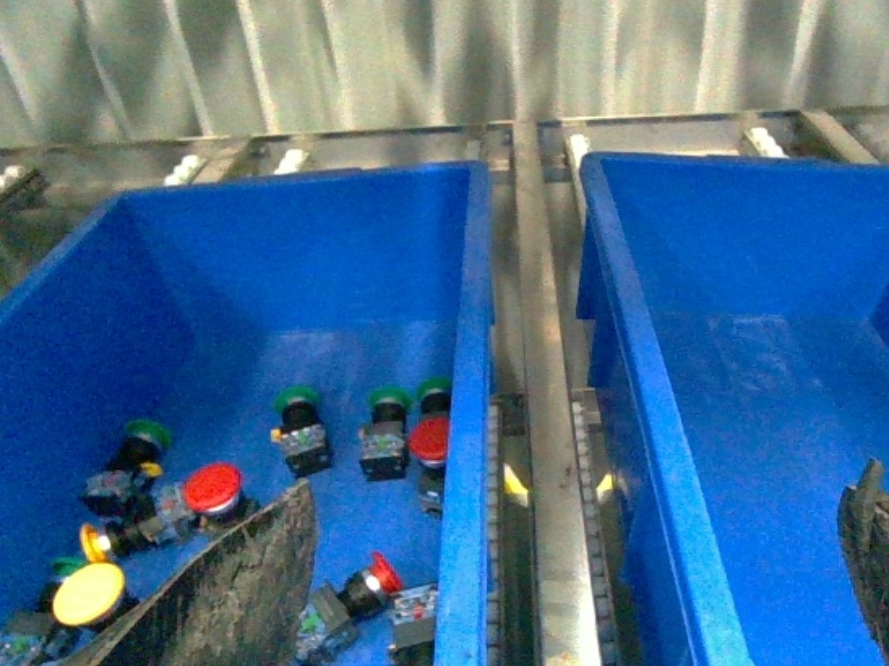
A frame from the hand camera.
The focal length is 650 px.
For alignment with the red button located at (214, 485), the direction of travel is left.
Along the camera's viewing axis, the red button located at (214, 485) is 47.7 centimetres out.
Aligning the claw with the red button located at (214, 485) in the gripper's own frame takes 23.5 centimetres left and 24.7 centimetres down.
